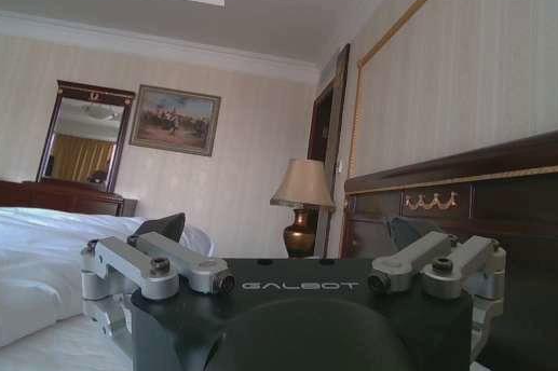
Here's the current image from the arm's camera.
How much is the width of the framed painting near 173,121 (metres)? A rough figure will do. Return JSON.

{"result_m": 0.8}

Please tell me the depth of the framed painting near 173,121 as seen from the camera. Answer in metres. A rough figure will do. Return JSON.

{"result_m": 4.0}

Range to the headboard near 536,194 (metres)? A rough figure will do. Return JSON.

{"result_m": 0.9}

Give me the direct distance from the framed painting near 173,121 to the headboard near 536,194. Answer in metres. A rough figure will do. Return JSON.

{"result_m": 3.4}

